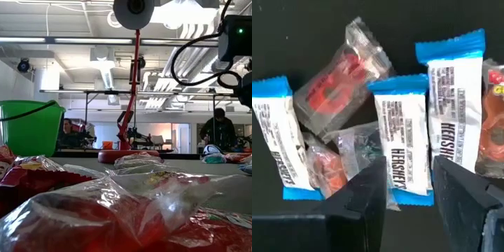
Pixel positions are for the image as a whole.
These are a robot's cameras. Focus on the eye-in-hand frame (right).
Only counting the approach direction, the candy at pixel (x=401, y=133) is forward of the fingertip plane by 2.0 cm.
